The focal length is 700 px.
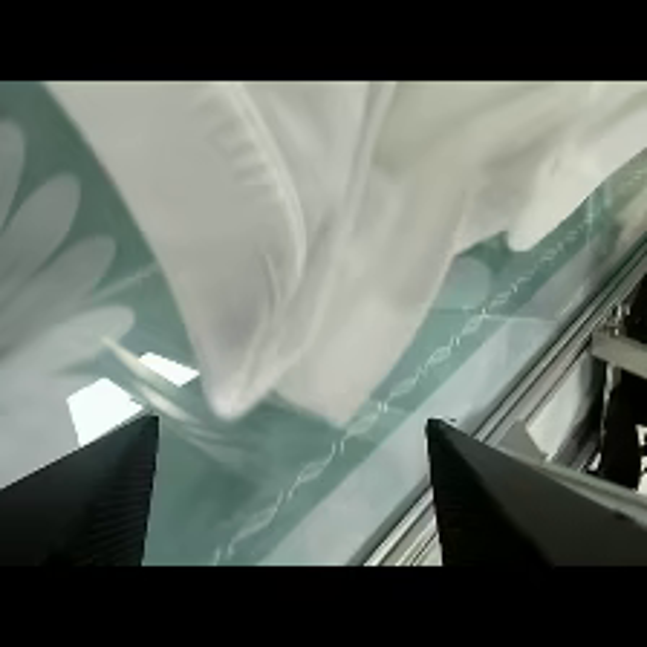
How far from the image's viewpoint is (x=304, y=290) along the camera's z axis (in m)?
0.261

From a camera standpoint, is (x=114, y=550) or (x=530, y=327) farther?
(x=530, y=327)

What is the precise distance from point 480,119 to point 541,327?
179 mm

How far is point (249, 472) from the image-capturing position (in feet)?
0.849

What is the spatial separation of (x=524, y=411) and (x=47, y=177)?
1.205 feet

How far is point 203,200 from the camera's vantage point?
0.702 ft

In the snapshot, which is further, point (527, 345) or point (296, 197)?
point (527, 345)

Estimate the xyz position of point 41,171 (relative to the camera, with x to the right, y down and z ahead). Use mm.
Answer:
(-65, -40, 173)

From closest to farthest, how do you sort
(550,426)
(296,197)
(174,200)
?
(174,200) → (296,197) → (550,426)

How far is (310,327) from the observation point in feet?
0.883

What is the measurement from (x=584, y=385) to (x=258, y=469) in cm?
38.3

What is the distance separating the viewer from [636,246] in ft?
1.939

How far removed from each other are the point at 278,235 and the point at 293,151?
0.029m

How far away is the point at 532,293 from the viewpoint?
439mm

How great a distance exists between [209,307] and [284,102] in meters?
0.073

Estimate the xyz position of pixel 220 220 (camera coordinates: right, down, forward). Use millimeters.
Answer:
(-26, -36, 221)

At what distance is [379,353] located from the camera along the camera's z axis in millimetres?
312

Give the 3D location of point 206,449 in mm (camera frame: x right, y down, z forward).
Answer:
(-33, 39, 238)

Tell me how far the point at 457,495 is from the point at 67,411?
0.124 m

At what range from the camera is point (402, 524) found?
0.365 metres

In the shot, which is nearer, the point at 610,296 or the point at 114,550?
the point at 114,550

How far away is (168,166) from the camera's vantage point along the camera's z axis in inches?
7.92

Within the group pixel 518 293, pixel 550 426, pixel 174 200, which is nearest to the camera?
pixel 174 200
